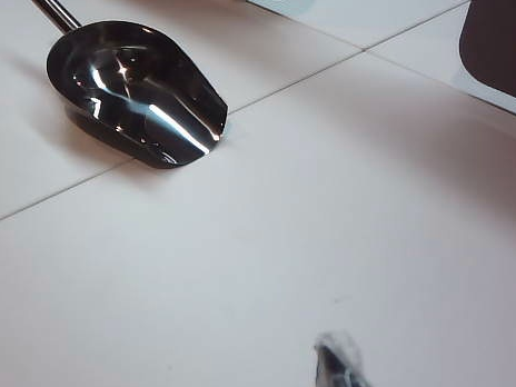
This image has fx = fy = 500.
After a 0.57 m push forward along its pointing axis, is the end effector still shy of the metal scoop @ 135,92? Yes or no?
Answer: no
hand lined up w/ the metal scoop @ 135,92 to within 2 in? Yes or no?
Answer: no
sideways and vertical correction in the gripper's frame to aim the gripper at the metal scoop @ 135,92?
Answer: left 0.054 m, down 0.102 m
